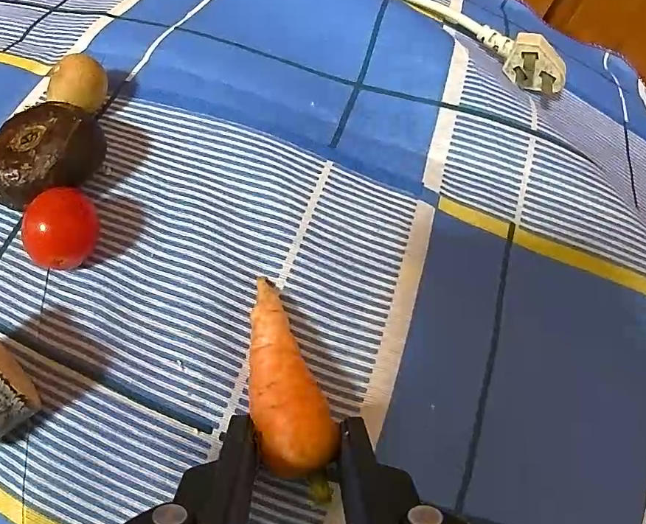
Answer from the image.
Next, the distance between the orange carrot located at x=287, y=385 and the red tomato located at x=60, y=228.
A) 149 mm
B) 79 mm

B

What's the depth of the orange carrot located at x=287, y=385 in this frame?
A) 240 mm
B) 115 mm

B

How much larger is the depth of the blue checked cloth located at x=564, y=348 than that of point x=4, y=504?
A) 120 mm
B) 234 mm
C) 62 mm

C

